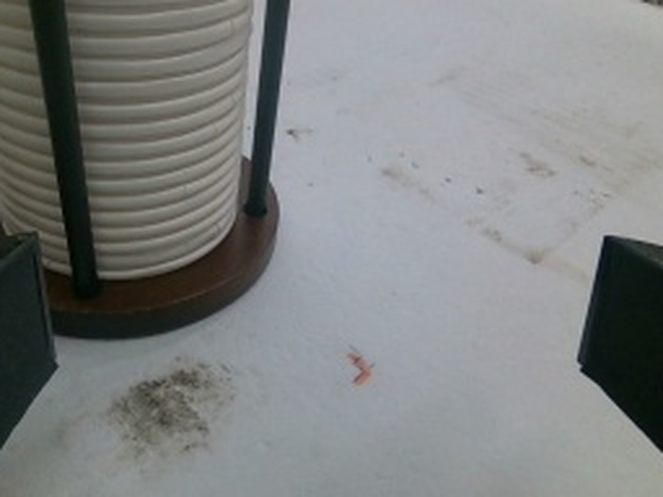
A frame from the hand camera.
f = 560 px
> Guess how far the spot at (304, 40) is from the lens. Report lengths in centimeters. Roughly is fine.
36
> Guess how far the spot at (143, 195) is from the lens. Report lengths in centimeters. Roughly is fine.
14
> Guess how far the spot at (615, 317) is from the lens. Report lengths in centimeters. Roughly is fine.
10
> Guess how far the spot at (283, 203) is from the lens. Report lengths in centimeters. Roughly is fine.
21
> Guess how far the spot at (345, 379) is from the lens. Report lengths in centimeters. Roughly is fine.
15
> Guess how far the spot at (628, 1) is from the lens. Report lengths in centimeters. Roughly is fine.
61
